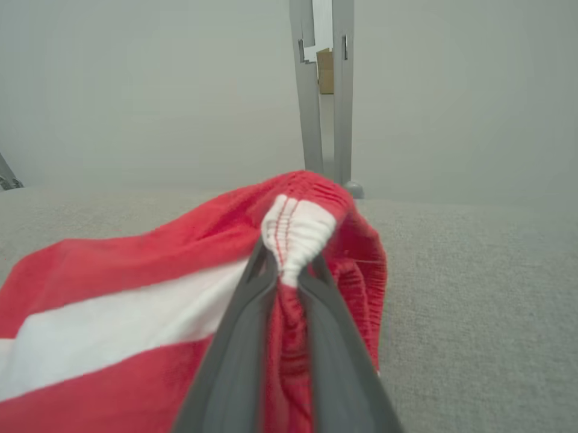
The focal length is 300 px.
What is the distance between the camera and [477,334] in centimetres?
17.6

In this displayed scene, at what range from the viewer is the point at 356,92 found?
20.51 inches

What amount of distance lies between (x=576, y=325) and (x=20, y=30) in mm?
1001

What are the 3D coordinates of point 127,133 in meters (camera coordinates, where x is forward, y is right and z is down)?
(0.687, -0.387, -0.200)

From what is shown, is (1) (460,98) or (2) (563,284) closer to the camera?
(2) (563,284)

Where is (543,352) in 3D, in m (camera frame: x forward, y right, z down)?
(0.163, 0.139, 0.075)

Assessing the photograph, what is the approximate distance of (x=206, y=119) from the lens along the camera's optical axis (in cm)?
62.0

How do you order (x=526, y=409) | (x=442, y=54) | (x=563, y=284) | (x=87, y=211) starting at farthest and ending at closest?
(x=442, y=54), (x=87, y=211), (x=563, y=284), (x=526, y=409)

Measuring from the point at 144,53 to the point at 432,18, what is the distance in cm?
51.8

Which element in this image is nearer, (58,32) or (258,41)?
(258,41)

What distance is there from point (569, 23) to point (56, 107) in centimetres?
101.1

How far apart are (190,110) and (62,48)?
320 mm

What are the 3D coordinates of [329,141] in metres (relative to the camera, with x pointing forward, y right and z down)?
(0.597, 0.081, -0.151)

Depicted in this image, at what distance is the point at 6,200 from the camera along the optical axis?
429 mm

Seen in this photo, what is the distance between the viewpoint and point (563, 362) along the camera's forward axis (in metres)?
0.158

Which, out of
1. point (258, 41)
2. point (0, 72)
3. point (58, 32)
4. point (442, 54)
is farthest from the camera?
point (0, 72)

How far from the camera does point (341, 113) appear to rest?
54.8 centimetres

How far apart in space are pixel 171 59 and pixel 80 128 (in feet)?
1.121

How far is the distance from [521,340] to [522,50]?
453 mm

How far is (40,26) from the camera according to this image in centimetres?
58.8

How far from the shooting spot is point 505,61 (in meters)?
0.441

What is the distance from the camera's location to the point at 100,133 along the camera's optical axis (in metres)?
0.708

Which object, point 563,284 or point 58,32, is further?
point 58,32
